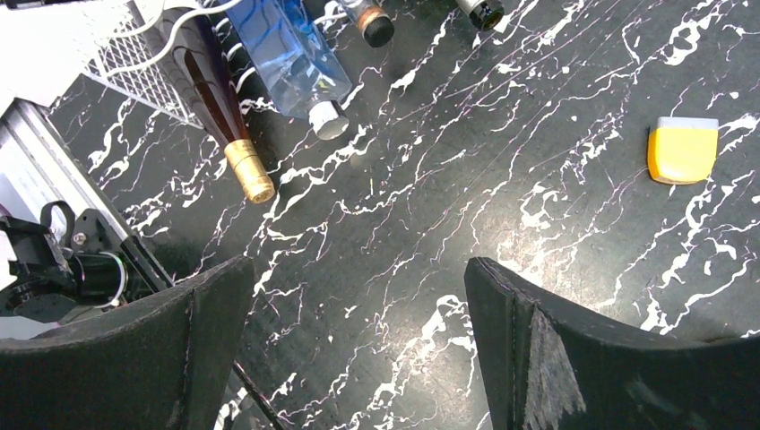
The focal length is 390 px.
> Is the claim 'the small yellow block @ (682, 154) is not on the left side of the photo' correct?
Yes.
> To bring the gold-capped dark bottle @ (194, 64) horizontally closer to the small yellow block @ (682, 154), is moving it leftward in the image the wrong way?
Yes.
